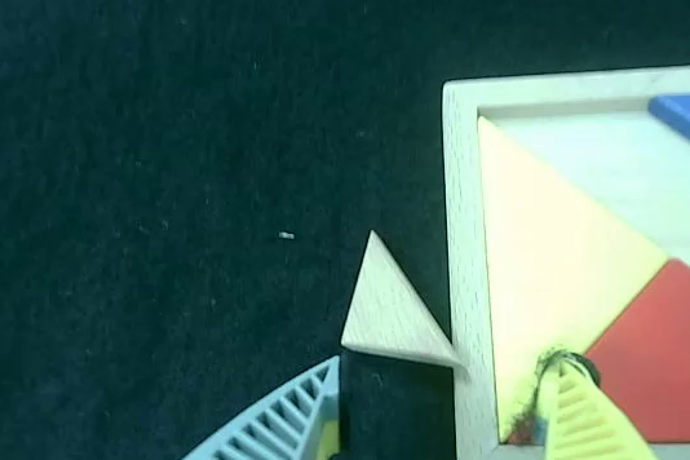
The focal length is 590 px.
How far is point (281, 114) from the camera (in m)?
0.192
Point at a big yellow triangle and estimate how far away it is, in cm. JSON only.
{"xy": [567, 265], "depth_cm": 16.1}
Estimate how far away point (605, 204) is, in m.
0.170
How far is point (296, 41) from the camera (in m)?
0.202
